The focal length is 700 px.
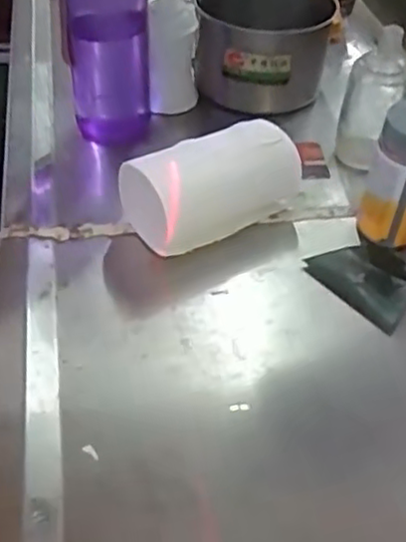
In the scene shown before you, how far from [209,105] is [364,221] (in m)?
0.220

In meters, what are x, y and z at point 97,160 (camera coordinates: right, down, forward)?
(-0.101, -0.105, 0.662)

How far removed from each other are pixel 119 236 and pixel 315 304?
162mm

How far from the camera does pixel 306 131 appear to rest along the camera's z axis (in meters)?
0.715

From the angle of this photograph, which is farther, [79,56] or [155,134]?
[155,134]

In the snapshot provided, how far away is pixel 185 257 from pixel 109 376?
12.6cm

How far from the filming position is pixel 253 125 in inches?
22.42

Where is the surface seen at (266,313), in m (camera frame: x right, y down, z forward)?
(0.045, 0.030, 0.506)

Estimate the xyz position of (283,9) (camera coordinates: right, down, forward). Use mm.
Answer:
(80, -261, 692)

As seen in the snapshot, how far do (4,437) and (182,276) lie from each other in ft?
0.583

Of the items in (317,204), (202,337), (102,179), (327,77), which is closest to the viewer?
(202,337)

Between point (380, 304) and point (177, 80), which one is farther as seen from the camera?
point (177, 80)

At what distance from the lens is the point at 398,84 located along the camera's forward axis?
59.0 centimetres

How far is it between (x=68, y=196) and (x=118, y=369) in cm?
28.7

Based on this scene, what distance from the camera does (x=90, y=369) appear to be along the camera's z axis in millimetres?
460

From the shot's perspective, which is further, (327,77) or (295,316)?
(327,77)

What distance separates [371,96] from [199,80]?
0.185 meters

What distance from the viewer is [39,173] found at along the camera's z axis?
0.691 meters

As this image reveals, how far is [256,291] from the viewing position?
524mm

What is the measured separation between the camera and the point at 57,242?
0.548 m

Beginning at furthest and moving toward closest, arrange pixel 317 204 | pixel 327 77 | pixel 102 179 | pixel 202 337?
pixel 327 77 > pixel 102 179 > pixel 317 204 > pixel 202 337

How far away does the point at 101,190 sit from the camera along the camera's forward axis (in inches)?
27.23

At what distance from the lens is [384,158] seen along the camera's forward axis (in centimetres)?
51.7
